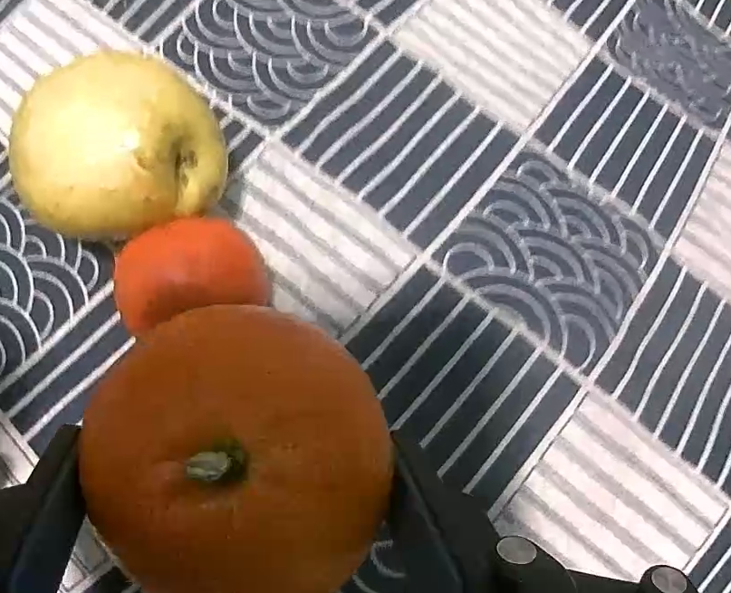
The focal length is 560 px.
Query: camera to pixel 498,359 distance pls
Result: ~184 millimetres.
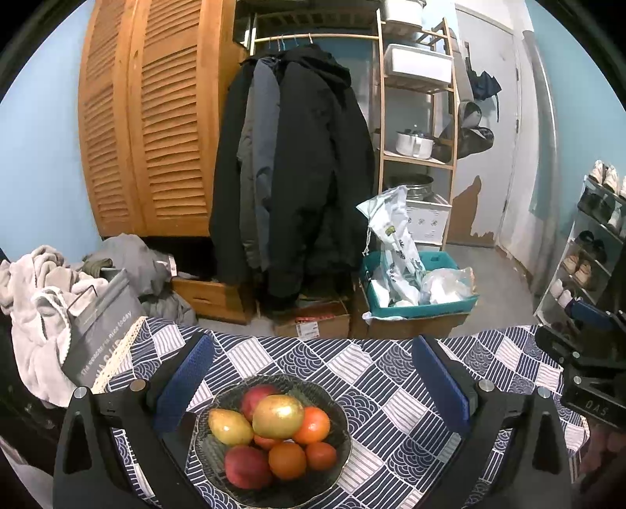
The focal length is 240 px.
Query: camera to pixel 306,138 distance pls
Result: ~550 millimetres.
